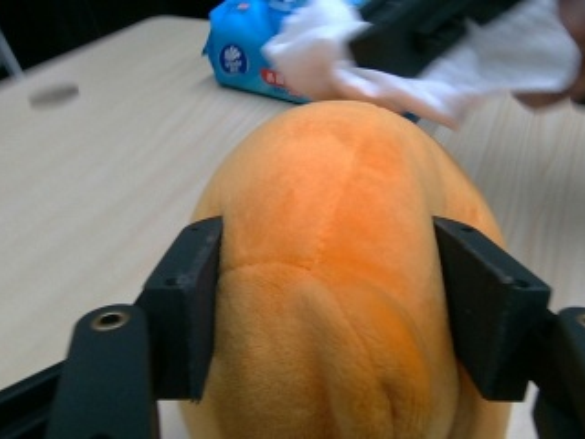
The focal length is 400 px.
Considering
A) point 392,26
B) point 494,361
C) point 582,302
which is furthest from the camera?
point 582,302

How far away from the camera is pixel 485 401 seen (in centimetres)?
8.4

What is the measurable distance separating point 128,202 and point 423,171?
22.7 centimetres

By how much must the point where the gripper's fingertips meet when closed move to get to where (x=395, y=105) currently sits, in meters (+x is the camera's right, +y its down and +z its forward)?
(0.024, -0.044, 0.014)

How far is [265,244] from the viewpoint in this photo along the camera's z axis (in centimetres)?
8.3

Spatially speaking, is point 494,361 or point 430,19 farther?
point 430,19

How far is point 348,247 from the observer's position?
0.079 m

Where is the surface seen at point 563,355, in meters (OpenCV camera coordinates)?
(0.043, 0.021, 0.062)

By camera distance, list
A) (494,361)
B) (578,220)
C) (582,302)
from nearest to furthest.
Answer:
(494,361) < (582,302) < (578,220)

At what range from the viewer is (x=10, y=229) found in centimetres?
25.9

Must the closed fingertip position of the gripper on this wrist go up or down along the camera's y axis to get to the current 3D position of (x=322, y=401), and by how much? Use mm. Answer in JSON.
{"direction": "down", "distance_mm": 26}

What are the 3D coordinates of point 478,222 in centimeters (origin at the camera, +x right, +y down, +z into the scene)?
(5.1, 0.1, 11.0)

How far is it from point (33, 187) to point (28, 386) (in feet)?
0.913

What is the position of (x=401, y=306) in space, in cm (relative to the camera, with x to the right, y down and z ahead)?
(2.1, 1.7, 7.7)

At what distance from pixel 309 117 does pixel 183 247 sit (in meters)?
0.044

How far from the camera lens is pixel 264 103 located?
0.362 metres

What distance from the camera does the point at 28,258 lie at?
0.781 ft

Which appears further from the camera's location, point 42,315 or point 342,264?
point 42,315

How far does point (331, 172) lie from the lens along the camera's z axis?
8.6cm

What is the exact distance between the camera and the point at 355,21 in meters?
0.130

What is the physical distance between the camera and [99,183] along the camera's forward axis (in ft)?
0.951

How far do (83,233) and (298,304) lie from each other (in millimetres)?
222

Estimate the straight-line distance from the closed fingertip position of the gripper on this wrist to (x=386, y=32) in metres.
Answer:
0.068

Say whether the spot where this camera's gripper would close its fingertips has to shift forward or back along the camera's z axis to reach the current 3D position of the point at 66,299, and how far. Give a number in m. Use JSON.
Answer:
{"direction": "forward", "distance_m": 0.101}

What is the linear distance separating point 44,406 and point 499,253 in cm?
8.7

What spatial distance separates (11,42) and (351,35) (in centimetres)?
202.2

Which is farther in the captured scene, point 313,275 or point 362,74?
point 362,74
